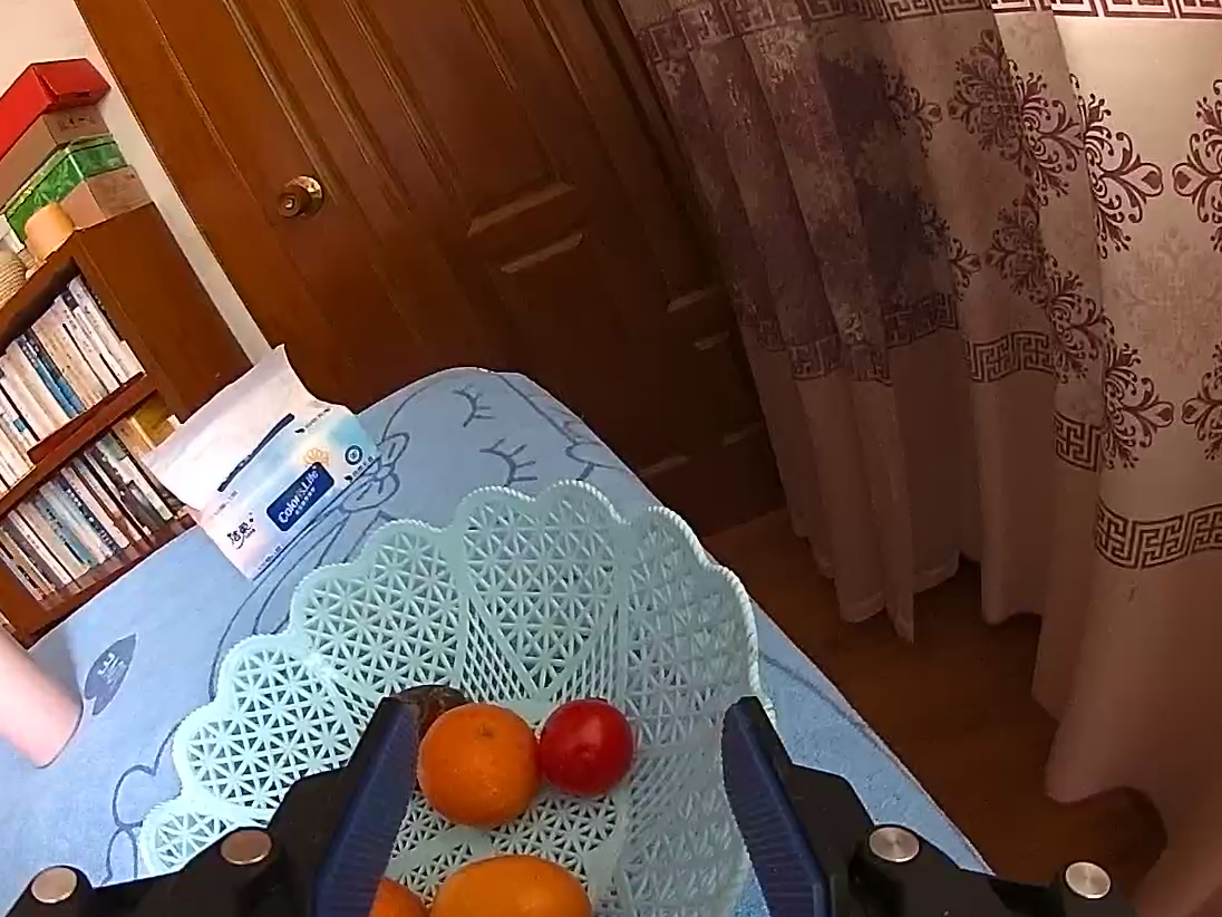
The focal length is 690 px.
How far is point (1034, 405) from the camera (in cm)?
63.5
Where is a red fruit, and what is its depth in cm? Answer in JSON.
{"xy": [588, 745], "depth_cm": 19.3}
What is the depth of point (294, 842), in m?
0.078
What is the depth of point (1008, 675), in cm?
80.3
